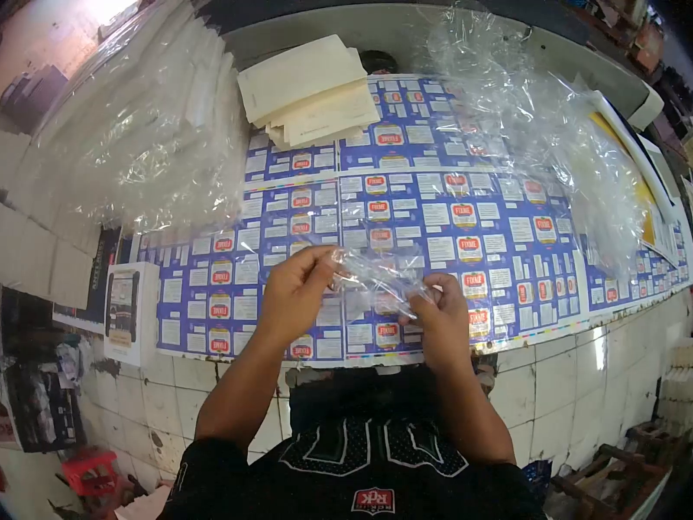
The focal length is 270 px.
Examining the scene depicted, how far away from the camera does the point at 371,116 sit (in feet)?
1.294

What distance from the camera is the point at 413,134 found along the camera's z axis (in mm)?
462

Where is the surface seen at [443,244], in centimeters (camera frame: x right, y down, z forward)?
(15.4, -2.4, 40.4)

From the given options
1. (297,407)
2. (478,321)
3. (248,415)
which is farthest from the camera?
(297,407)

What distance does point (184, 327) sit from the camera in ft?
1.328

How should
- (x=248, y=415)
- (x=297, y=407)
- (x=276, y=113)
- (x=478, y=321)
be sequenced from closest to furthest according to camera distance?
(x=248, y=415)
(x=478, y=321)
(x=276, y=113)
(x=297, y=407)

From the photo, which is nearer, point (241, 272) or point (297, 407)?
point (241, 272)

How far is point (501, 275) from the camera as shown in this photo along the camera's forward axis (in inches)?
15.15

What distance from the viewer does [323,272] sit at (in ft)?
0.938

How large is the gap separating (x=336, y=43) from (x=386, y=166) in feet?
0.951

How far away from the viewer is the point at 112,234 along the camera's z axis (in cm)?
47.7

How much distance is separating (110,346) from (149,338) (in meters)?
0.121

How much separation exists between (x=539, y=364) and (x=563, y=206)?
939 millimetres

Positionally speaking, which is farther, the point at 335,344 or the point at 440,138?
the point at 440,138

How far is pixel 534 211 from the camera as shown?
1.332 ft

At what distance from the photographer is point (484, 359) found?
49.4 centimetres

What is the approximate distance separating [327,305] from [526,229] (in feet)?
1.226

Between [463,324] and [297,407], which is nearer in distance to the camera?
[463,324]

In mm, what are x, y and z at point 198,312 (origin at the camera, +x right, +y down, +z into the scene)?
(-258, 91, 409)

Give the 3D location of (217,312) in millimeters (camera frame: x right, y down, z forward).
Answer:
(-216, 89, 407)

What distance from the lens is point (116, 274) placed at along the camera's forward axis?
0.398 meters

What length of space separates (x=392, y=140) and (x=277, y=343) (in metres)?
0.401

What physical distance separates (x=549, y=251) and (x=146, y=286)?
752 millimetres
